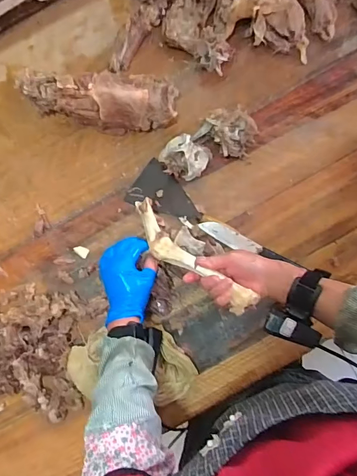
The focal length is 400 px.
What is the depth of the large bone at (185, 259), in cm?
59.3
